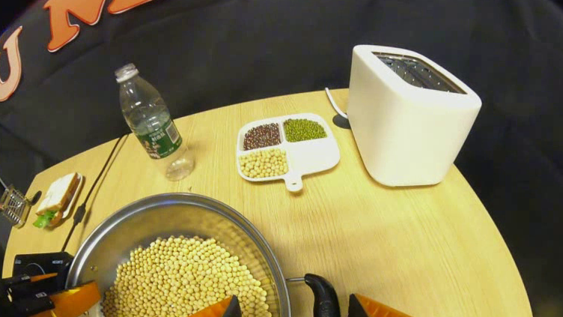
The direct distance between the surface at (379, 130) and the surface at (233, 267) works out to 23.6cm.
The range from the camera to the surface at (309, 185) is 32.1cm.
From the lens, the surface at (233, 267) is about 21.8cm away.
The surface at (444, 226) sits 24.2cm from the camera.
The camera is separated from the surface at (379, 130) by 26.1cm.
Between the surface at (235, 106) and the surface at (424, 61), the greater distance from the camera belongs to the surface at (235, 106).
